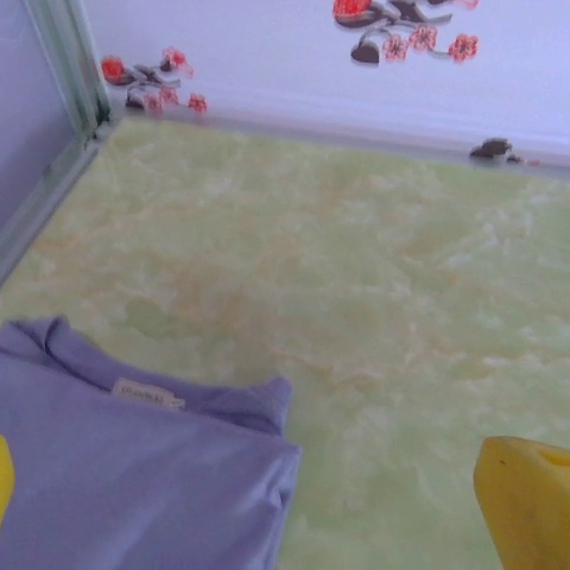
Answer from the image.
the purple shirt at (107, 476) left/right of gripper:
left
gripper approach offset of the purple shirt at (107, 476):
0.09 meters
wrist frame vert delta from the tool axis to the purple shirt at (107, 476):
0.13 meters down
